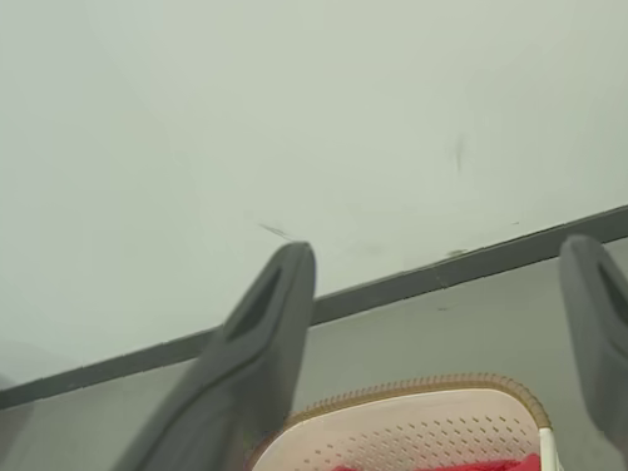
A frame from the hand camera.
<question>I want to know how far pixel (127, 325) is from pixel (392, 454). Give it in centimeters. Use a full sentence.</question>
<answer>Measured in 3D, the distance from pixel (127, 325) to pixel (392, 454) is 55 centimetres.</answer>
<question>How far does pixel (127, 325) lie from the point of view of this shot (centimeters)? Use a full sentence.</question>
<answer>The z-distance from the camera to pixel (127, 325) is 99 centimetres.</answer>
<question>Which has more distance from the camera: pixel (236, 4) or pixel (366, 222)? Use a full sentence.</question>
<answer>Of pixel (366, 222) and pixel (236, 4), the more distant from the viewpoint is pixel (366, 222).</answer>
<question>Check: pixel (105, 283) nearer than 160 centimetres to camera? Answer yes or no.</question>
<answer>Yes</answer>
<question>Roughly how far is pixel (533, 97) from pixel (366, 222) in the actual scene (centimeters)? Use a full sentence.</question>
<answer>The distance separating pixel (533, 97) and pixel (366, 222) is roughly 25 centimetres.</answer>
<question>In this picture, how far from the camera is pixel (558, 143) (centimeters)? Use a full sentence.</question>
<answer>The camera's distance to pixel (558, 143) comes out to 60 centimetres.</answer>
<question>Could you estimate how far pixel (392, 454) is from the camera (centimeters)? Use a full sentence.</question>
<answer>Relative to the camera, pixel (392, 454) sits at a depth of 57 centimetres.</answer>
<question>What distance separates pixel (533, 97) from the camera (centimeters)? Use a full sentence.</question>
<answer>Pixel (533, 97) appears at a camera distance of 57 centimetres.</answer>
